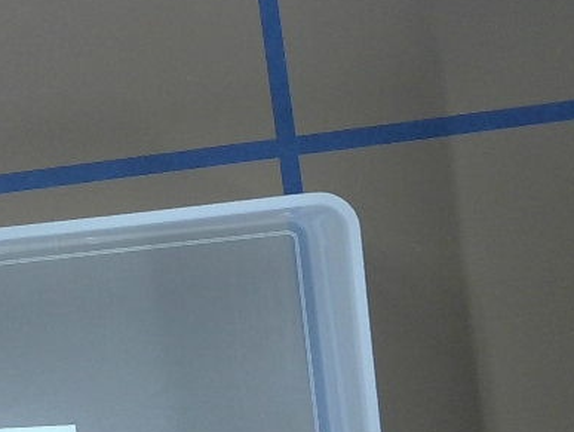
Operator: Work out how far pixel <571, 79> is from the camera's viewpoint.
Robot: Around 37 centimeters.
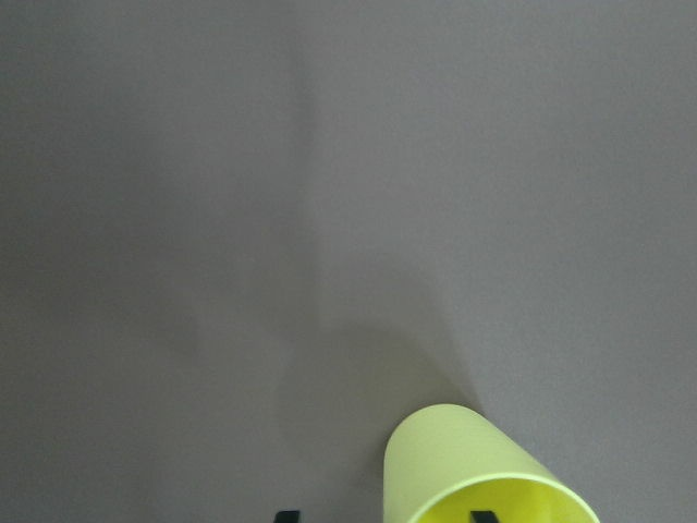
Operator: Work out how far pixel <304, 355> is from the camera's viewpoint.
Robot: Around 24 centimeters.
